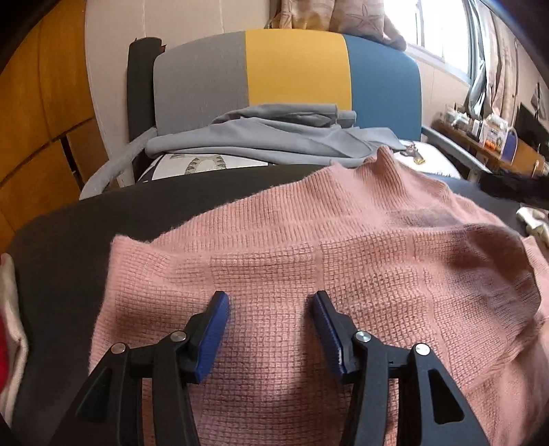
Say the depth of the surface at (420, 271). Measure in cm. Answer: 12.0 cm
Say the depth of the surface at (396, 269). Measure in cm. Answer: 12.1 cm
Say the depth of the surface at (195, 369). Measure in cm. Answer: 6.5 cm
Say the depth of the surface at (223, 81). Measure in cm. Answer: 56.8 cm
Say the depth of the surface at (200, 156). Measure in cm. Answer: 51.1 cm
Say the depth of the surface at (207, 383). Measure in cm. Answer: 9.3 cm
